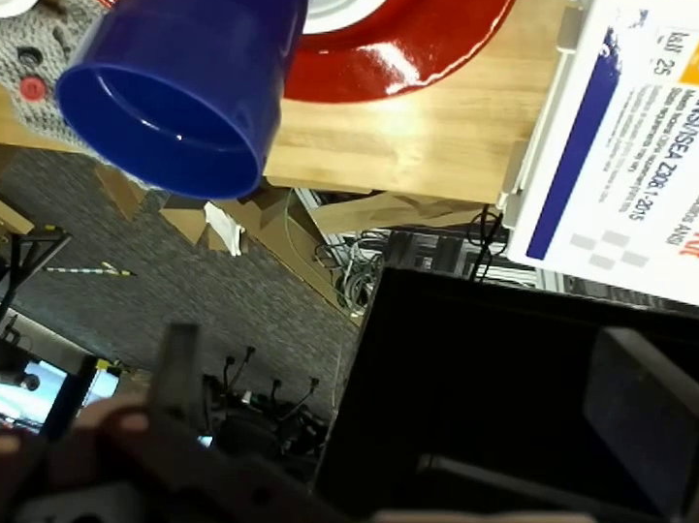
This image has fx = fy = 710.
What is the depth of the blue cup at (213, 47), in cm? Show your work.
True size ≈ 7.3 cm
Edges: (103, 18), (289, 68)
Size in pixels = √((289 - 103)² + (68 - 18)²) = 193 px
Depth = focal length × true size / size in pixels = 710 × 7.3 / 193 = 26.9 cm
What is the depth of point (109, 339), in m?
5.90
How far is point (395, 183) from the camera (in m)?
0.55
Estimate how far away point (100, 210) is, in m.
3.48
